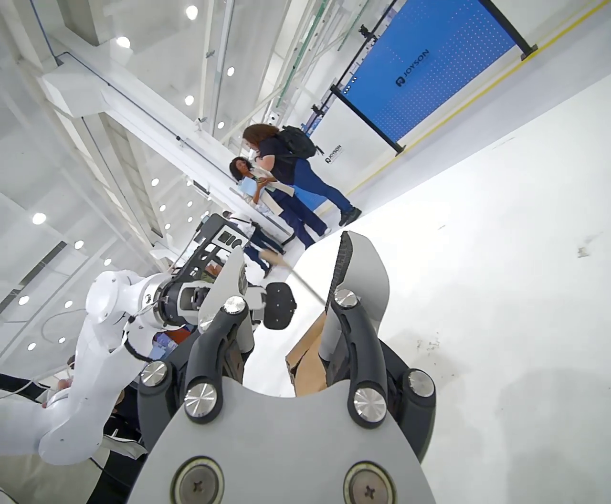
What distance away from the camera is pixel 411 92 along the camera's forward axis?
2343mm

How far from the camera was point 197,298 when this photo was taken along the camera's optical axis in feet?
0.82

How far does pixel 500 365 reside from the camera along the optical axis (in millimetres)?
153

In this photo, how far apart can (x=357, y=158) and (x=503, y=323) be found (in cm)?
350.5

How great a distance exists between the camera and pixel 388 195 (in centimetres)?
239.2

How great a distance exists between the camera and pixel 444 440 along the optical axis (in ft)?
0.51

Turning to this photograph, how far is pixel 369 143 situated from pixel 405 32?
1222mm

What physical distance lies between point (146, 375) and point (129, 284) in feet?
1.02

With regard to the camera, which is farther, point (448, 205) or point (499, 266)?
point (448, 205)

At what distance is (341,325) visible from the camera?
0.08m

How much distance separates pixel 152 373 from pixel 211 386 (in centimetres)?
2.5

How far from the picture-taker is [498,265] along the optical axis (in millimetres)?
200

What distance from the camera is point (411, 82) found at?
2272 millimetres

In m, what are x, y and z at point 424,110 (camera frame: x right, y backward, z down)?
(1.498, -2.408, -1.527)

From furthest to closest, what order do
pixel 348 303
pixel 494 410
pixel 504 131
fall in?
pixel 504 131 → pixel 494 410 → pixel 348 303

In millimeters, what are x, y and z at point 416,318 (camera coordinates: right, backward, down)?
(139, -247, 77)

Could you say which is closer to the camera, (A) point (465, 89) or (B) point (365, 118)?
(A) point (465, 89)

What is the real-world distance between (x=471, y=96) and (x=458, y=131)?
0.62 m

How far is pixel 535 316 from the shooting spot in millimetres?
151

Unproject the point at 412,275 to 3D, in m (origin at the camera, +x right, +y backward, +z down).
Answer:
(0.160, -0.295, 0.035)

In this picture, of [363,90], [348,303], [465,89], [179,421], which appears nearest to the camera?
[179,421]

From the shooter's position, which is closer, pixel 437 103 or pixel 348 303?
pixel 348 303

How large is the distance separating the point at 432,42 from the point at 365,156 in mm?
1427
